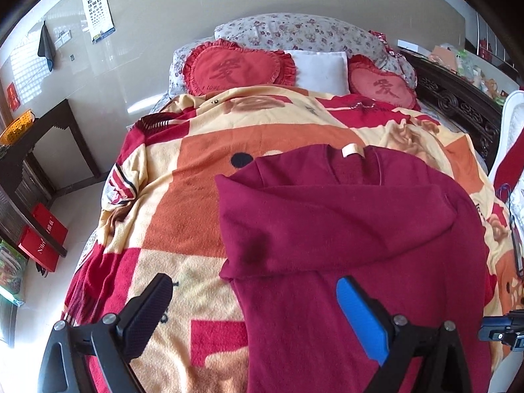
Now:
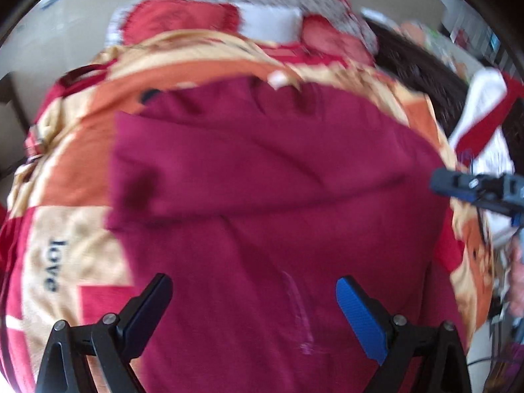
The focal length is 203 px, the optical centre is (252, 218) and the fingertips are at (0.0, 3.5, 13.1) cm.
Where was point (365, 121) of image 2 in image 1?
[417, 179]
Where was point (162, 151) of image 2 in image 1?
[270, 220]
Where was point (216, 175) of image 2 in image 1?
[312, 241]
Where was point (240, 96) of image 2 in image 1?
[319, 166]
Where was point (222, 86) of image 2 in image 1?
[304, 156]
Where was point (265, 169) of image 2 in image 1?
[346, 235]
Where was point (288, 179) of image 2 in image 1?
[362, 242]
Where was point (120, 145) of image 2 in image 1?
[232, 210]
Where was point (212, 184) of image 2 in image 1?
[309, 248]
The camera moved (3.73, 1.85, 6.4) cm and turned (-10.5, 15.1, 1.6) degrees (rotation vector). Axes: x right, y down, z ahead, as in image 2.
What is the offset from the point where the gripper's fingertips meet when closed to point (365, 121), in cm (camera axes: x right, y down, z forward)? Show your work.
Match in image 1: (417, 179)
Lens distortion: too large to triangulate
Estimated depth ~ 24.0 cm
Right of the camera ~ 16.6 cm
Down from the camera ~ -14.2 cm
Offset = (right, down, depth) - fingertips = (16.6, -14.2, 24.0) - (0.0, 3.5, 13.1) = (16.6, -17.7, 10.9) cm
Between the fingers? no
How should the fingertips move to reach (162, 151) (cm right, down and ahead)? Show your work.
Match in image 1: (270, 220)
Lens distortion: too large to triangulate
Estimated depth ~ 15.9 cm
Right of the camera ~ -8.0 cm
Down from the camera ~ -5.9 cm
Offset = (right, down, depth) - fingertips = (-8.0, -5.9, 15.9) - (0.0, 3.5, 13.1) = (-8.0, -9.4, 2.8) cm
Between the fingers? no
